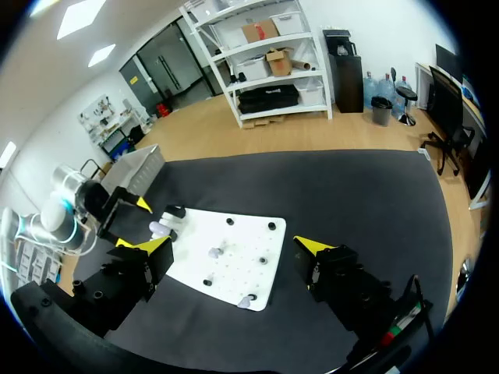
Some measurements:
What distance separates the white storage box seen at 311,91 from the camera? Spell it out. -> one thousand four hundred sixty-four millimetres
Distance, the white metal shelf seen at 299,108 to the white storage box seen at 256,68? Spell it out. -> six hundred seventy-seven millimetres
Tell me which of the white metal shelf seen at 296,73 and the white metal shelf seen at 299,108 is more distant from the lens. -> the white metal shelf seen at 299,108
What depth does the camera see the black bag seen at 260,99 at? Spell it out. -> one thousand eight hundred thirteen millimetres
